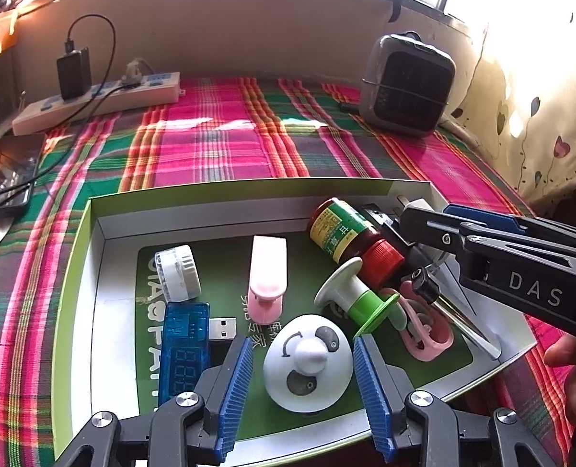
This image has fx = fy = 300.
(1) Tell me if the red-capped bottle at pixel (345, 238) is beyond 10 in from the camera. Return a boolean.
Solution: False
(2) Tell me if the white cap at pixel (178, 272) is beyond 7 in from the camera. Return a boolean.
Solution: False
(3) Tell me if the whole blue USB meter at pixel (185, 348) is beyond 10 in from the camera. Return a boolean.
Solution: False
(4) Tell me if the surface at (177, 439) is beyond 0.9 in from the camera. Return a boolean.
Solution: True
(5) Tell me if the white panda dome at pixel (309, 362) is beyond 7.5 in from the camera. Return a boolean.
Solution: False
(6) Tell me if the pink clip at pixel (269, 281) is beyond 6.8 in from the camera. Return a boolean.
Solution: False
